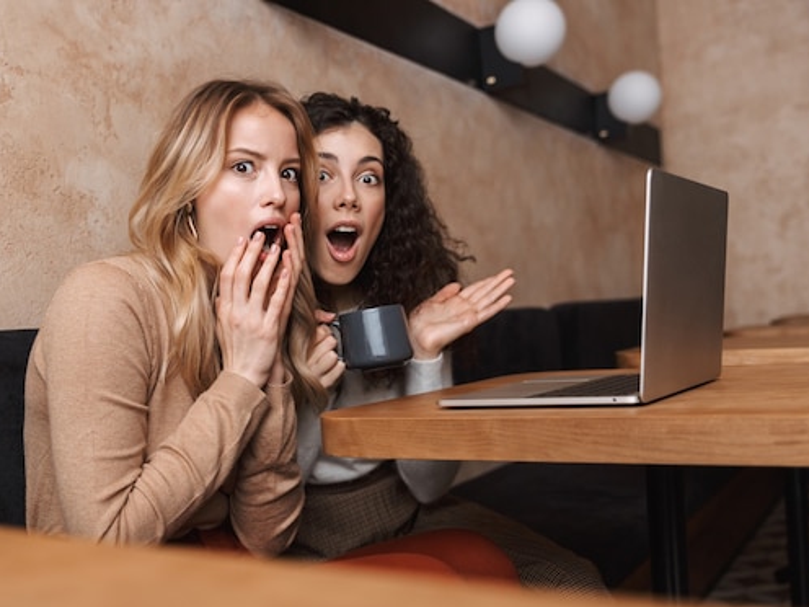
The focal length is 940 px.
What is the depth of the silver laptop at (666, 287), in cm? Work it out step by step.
Edges: (694, 180), (485, 407)
Actual size ≈ 37.3 cm
Size in the image = √((694 - 485)² + (407 - 180)²) = 309 px
Depth = focal length × actual size / size in the image = 940 × 37.3 / 309 = 113.5 cm
